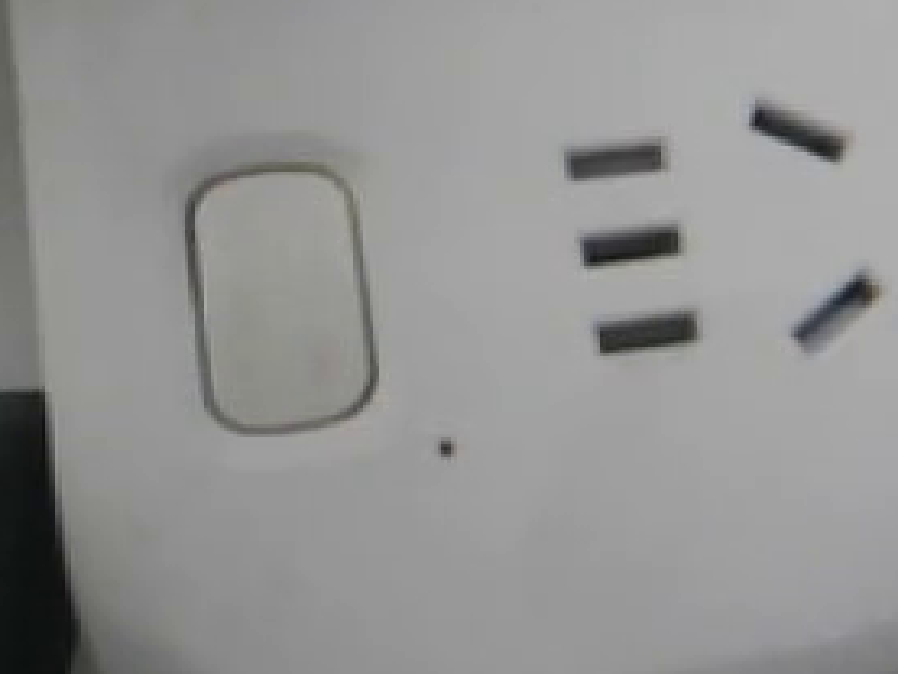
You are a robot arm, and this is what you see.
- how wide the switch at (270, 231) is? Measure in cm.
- 1.0 centimeters
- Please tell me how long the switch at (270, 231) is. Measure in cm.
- 1.6 centimeters
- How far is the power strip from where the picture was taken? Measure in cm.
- 10.0 centimeters
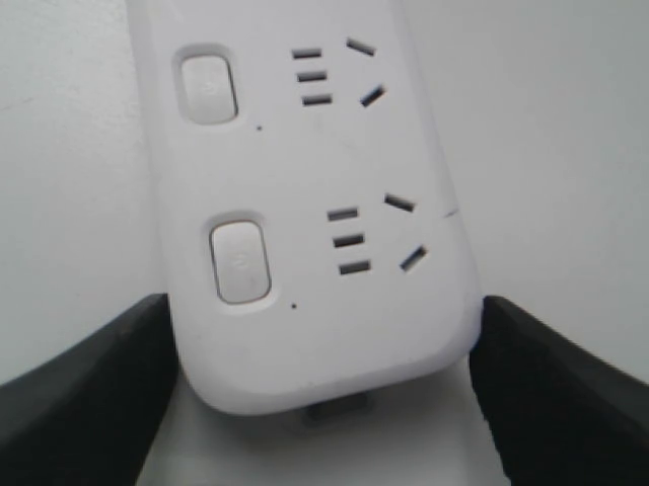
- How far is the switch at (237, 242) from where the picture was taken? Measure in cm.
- 9.7 centimeters
